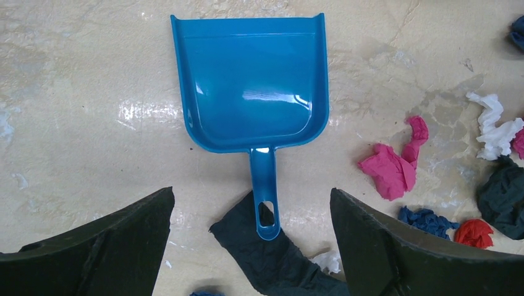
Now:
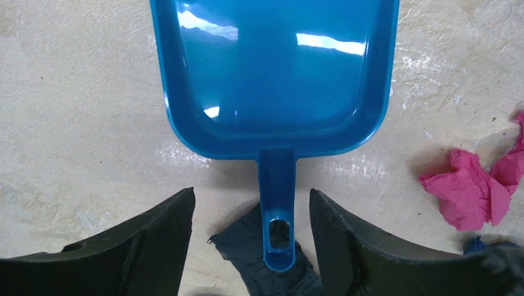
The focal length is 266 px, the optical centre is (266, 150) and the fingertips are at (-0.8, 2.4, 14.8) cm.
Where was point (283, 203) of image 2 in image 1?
[269, 187]
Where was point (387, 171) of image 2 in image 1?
[336, 162]
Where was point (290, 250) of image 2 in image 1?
[275, 221]
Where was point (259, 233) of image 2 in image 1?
[251, 216]
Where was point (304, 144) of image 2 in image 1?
[277, 143]
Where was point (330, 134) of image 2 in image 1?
[295, 135]
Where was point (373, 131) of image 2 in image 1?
[322, 128]
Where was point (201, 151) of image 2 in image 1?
[210, 148]
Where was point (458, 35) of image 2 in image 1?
[363, 73]
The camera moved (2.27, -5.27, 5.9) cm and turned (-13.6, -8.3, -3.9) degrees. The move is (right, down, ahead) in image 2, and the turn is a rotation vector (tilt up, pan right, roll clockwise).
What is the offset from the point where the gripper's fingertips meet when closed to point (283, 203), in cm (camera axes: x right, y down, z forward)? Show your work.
Same point in image 1: (269, 187)
Lens distortion: small
With the camera's turn undone = (269, 187) rotated by (13.6, 8.3, 3.9) degrees = (308, 125)
Parallax in y = 125 - 203 = -78 px
Pixels from centre = 125 - 150 = -25 px
Depth = (focal length * move down - pixels from centre * move ahead) / parallax = (266 * (-5.27) - (-25) * 5.9) / (-78) = (-1401.82 - (-147.5)) / (-78) = -1254.32 / (-78) = 16.1 cm
Right of the camera = (x - centre x) * depth / focal length = (283 - 266) * 16.1 / 266 = 1.0 cm
Down from the camera = (y - centre y) * depth / focal length = (203 - 150) * 16.1 / 266 = 3.2 cm
From the fingertips = (right, down, depth) - fingertips = (1.0, 3.2, 16.1) - (-0.8, 2.4, 14.8) = (1.8, 0.8, 1.3) cm
Between the fingers? maybe
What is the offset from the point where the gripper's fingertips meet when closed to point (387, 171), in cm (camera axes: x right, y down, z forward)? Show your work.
Same point in image 1: (336, 162)
Lens distortion: small
With the camera's turn undone = (336, 162) rotated by (13.6, 8.3, 3.9) degrees = (382, 104)
Parallax in y = 104 - 171 = -67 px
Pixels from centre = 104 - 150 = -46 px
Depth = (focal length * move down - pixels from centre * move ahead) / parallax = (266 * (-5.27) - (-46) * 5.9) / (-67) = (-1401.82 - (-271.4)) / (-67) = -1130.42 / (-67) = 16.9 cm
Right of the camera = (x - centre x) * depth / focal length = (387 - 266) * 16.9 / 266 = 7.7 cm
Down from the camera = (y - centre y) * depth / focal length = (171 - 150) * 16.9 / 266 = 1.3 cm
From the fingertips = (right, down, depth) - fingertips = (7.7, 1.3, 16.9) - (-0.8, 2.4, 14.8) = (8.5, -1.1, 2.1) cm
Between the fingers? no
